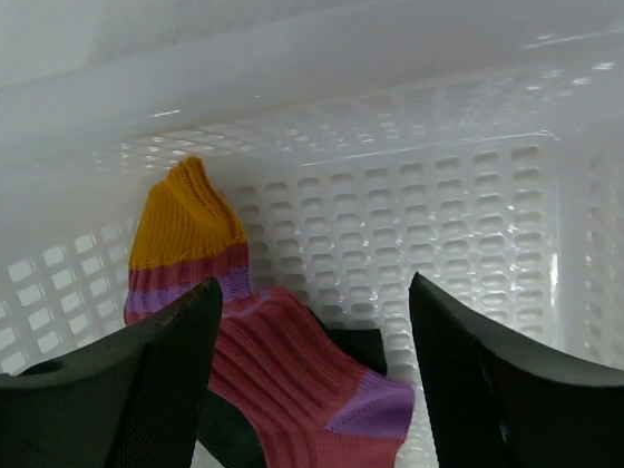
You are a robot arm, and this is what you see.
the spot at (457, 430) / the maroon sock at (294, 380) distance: 0.129 m
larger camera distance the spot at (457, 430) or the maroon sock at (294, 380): the maroon sock at (294, 380)
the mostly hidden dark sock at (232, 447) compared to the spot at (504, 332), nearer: the spot at (504, 332)
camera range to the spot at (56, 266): 0.183 m
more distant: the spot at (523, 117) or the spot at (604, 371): the spot at (523, 117)
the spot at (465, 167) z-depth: 0.189 m
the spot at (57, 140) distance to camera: 0.117 m
